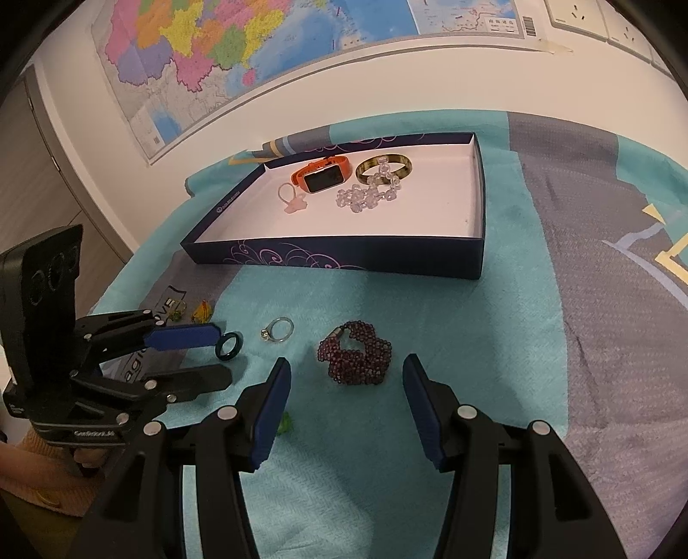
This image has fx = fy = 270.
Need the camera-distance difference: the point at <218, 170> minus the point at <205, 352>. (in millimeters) 294 mm
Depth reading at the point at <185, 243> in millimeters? 249 mm
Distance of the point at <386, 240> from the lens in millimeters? 147 mm
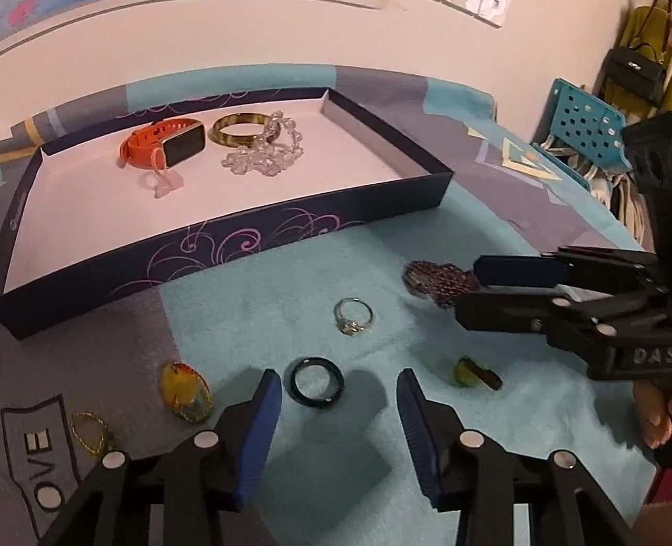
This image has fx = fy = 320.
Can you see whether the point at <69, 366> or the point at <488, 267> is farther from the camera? the point at <488, 267>
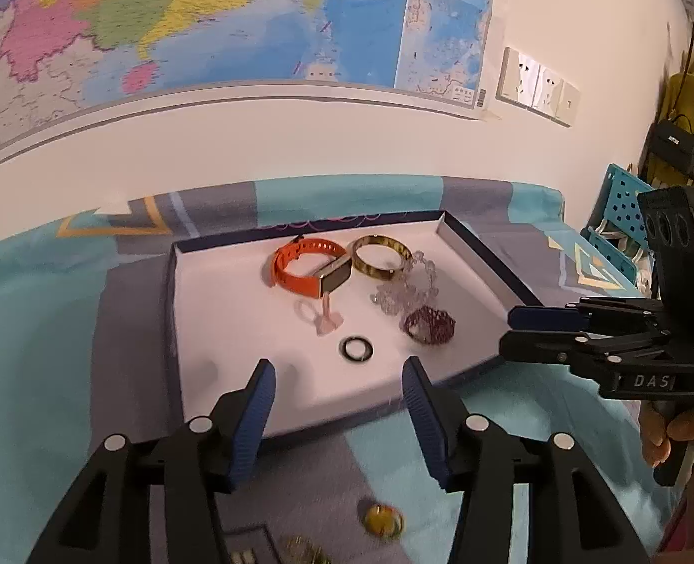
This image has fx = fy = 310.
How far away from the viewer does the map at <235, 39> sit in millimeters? 211 mm
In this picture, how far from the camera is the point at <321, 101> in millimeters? 292 mm
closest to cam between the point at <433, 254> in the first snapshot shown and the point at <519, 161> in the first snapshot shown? the point at <433, 254> in the first snapshot shown
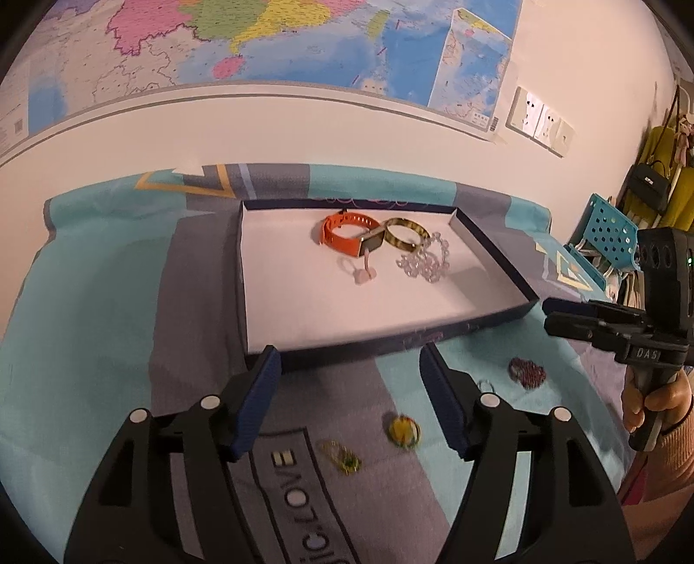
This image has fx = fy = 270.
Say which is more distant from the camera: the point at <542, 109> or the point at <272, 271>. the point at <542, 109>
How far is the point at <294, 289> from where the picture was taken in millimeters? 227 mm
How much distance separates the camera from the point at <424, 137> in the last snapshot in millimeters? 357 mm
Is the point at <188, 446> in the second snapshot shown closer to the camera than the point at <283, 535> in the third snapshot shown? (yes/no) yes
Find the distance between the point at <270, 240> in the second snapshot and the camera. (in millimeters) 170 mm
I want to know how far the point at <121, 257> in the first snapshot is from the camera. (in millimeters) 1039 mm
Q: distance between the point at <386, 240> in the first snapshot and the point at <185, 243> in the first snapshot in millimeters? 226 mm
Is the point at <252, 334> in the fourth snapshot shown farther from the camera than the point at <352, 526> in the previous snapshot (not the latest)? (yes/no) yes
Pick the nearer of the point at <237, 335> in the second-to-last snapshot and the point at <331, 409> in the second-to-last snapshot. the point at <331, 409> in the second-to-last snapshot
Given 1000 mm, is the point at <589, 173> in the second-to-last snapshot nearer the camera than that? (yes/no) yes
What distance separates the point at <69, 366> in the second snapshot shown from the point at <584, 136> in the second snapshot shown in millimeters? 1000 mm
